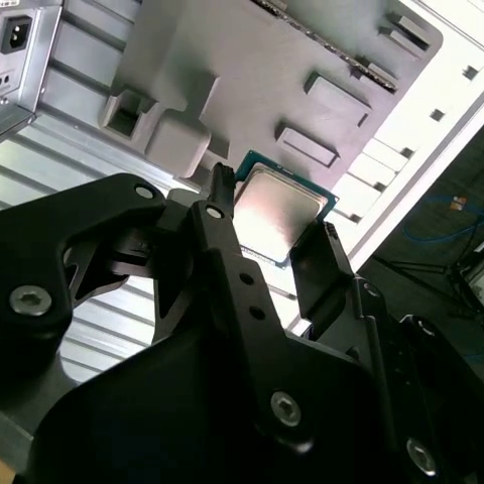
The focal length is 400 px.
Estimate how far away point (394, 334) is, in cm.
9.9
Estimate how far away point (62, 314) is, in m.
0.065
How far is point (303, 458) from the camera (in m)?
0.061
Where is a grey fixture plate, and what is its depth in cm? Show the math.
Position in the image: (264, 59)
Opposite edges: (127, 43), (398, 103)
Apparent span = √((398 - 127)² + (103 - 43)²) = 278 px
Physical span ≈ 22.9 cm
Depth = focal length · physical span / apparent span = 400 · 22.9 / 278 = 32.9 cm
